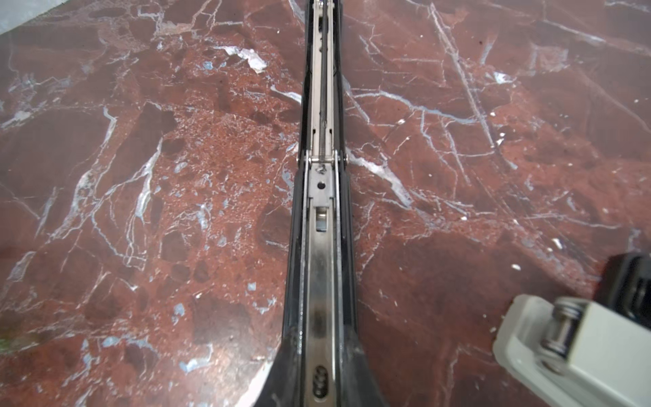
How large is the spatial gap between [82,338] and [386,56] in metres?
0.248

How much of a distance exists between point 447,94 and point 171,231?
7.69 inches

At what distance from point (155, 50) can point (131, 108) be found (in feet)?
0.205

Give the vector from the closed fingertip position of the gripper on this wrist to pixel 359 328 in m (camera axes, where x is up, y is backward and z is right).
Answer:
(-0.004, -0.013, 0.021)

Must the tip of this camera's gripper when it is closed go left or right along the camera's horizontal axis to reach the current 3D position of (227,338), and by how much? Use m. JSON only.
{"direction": "left", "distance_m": 0.042}

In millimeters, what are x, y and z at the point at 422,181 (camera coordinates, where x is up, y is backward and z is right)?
(12, -134, 62)

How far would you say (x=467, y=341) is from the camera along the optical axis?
0.336ft

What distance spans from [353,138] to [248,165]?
0.069 m

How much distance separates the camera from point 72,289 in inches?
4.92

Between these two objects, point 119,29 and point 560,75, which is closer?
point 560,75

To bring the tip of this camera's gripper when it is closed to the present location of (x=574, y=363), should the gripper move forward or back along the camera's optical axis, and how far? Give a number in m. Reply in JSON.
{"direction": "back", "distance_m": 0.023}

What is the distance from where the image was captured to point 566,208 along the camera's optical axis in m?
0.122

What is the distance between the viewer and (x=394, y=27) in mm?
188

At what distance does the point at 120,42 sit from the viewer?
0.207m

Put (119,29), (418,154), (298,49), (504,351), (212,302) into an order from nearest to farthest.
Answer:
1. (504,351)
2. (212,302)
3. (418,154)
4. (298,49)
5. (119,29)

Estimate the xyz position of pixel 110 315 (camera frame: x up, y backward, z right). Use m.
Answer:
(-0.054, -0.118, -0.107)

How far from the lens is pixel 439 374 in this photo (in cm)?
9.9

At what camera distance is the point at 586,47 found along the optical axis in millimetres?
164

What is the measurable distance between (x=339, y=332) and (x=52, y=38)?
0.349 meters

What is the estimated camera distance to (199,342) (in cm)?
11.1

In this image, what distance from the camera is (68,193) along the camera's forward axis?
0.488 ft

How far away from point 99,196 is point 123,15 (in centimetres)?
19.1

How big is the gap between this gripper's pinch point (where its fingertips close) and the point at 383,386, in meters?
0.038

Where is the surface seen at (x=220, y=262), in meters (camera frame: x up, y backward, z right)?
(-0.029, -0.125, -0.052)

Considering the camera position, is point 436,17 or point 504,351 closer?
point 504,351

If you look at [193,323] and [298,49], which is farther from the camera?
[298,49]

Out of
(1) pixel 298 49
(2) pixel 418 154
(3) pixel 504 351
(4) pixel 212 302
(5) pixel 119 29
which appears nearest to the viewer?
(3) pixel 504 351
